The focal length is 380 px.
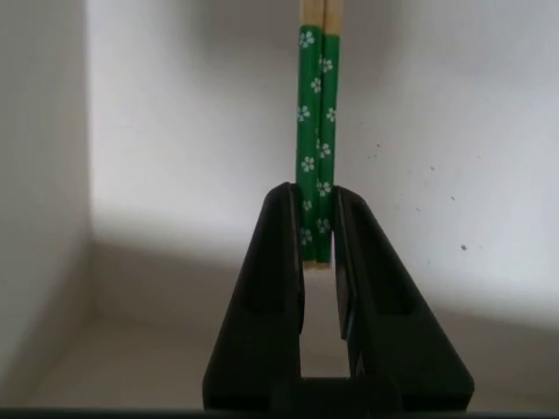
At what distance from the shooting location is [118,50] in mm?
191

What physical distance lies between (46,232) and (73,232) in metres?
0.022

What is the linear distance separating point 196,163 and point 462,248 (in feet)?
0.513

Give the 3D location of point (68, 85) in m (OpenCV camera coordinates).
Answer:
(-0.103, -0.060, 0.186)

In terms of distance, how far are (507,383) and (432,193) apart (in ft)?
0.473

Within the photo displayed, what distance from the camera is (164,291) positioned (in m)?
0.239

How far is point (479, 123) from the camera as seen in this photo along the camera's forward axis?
0.619 feet

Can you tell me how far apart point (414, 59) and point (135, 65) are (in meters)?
0.138

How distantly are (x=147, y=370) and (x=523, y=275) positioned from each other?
0.719 feet

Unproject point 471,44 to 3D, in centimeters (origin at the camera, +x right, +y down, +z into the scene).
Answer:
(9.0, -7.8, 17.7)

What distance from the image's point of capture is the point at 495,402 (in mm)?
229

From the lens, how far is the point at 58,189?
195 mm

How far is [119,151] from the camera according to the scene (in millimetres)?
211

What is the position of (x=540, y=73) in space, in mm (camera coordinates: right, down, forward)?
(124, -65, 177)

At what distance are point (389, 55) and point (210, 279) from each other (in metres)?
0.161

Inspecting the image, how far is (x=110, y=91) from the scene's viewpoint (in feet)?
0.652

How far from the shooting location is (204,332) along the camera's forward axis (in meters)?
0.244

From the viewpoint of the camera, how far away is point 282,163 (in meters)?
0.206
